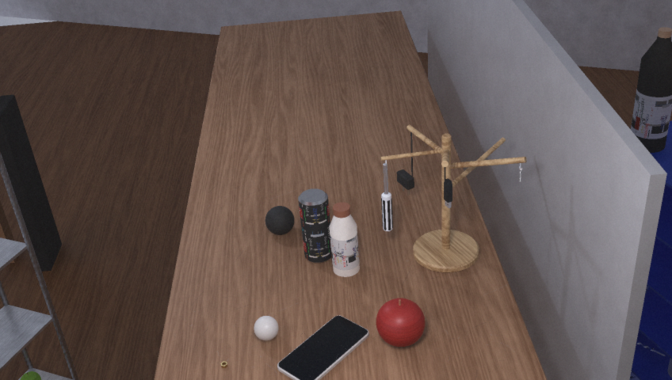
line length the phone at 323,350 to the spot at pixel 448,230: 33 centimetres.
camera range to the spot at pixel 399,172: 147 centimetres.
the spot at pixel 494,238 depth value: 184 centimetres.
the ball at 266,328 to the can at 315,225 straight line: 22 centimetres.
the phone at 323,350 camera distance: 122 centimetres.
